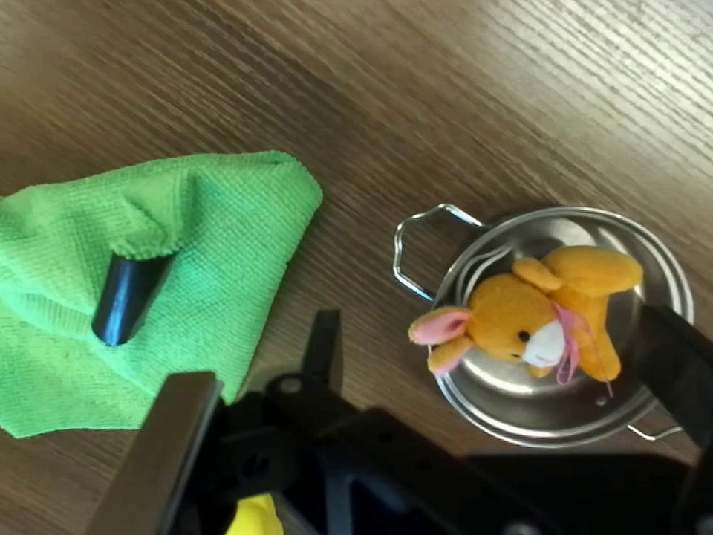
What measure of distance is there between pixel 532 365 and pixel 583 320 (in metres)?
0.033

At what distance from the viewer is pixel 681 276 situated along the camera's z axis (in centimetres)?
21.8

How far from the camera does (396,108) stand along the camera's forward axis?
0.218 metres

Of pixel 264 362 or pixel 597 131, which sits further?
pixel 264 362

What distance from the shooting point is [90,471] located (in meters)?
0.282

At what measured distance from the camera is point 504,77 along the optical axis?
21.0 cm

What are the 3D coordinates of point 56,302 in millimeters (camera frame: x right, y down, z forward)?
(-123, 14, 236)

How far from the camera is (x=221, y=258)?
0.656ft

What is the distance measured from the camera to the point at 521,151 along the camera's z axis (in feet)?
0.713

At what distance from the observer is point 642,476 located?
0.276 feet

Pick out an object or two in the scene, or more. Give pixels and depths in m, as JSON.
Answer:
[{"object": "orange plush toy", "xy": [518, 311], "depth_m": 0.209}, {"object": "silver pot", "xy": [510, 414], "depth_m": 0.242}]

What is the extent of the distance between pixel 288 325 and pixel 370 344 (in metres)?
0.038

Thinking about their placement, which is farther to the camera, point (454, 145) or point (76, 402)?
point (76, 402)

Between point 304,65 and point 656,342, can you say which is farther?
point 304,65

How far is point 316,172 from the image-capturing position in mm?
229

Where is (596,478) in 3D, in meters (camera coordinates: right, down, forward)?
(0.039, 0.034, 0.085)

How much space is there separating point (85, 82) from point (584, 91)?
0.652 ft

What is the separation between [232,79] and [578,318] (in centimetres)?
16.6
